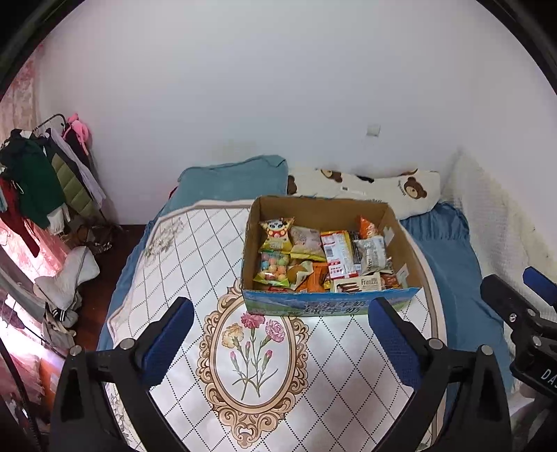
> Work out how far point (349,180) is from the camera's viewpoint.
~113.4 centimeters
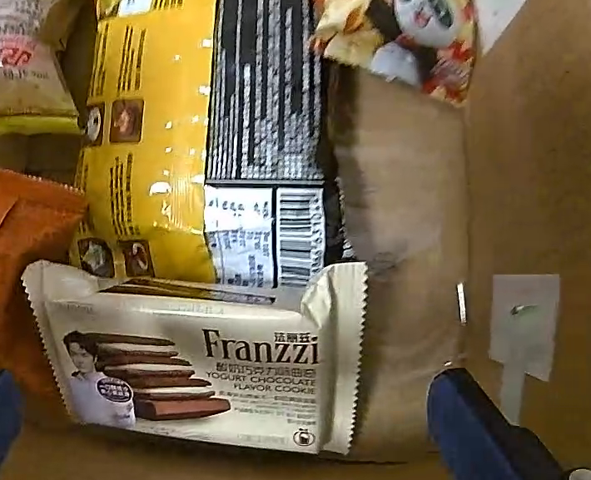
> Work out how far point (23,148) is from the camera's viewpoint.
~21.4 centimeters
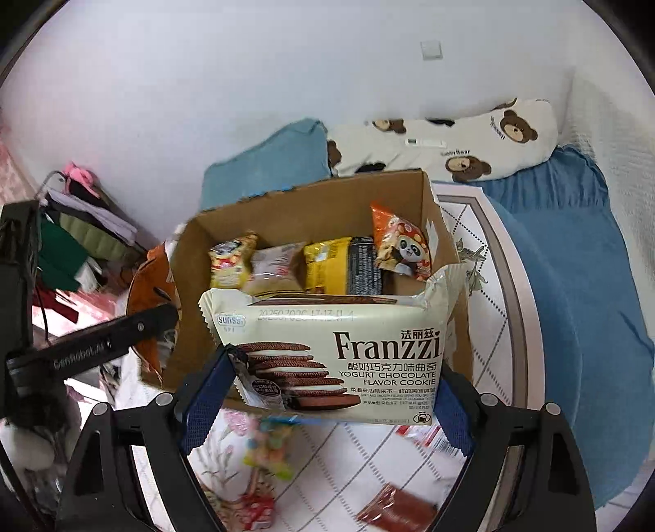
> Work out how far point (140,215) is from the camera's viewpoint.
~131.6 centimeters
